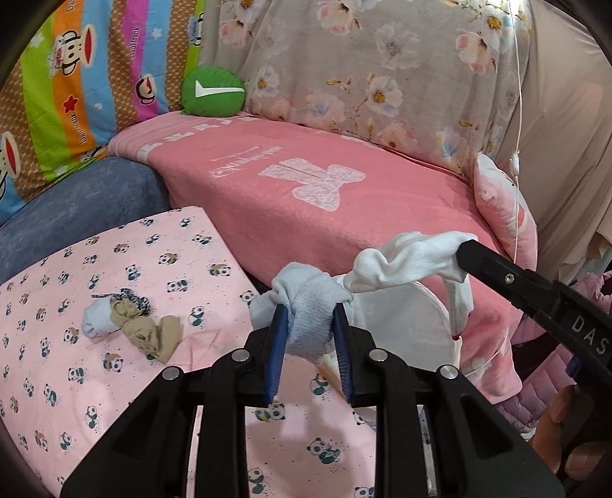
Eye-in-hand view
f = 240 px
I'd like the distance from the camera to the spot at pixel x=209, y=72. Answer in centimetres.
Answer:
86.4 centimetres.
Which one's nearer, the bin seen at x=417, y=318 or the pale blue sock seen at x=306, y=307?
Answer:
The pale blue sock.
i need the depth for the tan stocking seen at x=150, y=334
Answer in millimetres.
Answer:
215 millimetres.
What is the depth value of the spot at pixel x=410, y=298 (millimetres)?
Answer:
406 millimetres.
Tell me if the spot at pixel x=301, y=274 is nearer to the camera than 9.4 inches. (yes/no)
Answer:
Yes.
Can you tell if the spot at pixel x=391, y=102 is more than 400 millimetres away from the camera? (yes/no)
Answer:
Yes.
